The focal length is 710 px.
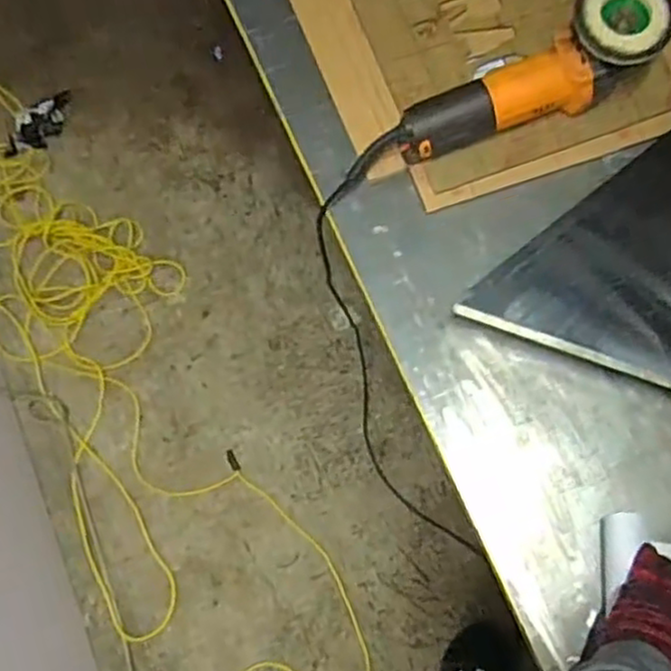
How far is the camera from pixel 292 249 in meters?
1.606

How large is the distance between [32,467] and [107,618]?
33.9 cm

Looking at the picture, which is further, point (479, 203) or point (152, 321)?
point (152, 321)

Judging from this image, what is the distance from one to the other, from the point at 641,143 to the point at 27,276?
1.340 m

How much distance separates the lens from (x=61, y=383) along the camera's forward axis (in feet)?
5.225

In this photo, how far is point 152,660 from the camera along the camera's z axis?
1397 mm

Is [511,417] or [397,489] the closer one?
[511,417]

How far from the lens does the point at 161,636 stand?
1.412 m

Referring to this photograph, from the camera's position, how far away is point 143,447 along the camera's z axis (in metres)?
1.535

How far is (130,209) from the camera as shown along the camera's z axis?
66.83 inches

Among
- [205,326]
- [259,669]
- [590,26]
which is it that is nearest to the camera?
[590,26]

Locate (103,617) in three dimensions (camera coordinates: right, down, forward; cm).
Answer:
(-43.3, 55.1, 142.5)

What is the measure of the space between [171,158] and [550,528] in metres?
1.348

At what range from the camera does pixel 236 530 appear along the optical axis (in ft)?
4.804

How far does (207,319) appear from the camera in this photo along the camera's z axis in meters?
1.593

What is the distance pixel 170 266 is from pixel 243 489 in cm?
50.8

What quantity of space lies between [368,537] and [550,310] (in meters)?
0.858

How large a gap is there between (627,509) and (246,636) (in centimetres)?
96.9

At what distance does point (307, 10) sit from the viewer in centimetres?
86.2

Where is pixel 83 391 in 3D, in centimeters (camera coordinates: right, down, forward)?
(-50.5, 12.8, 158.6)

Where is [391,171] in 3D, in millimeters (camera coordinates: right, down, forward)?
(66, -172, 784)

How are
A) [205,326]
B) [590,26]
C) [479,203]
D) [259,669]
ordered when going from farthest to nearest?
[205,326]
[259,669]
[479,203]
[590,26]
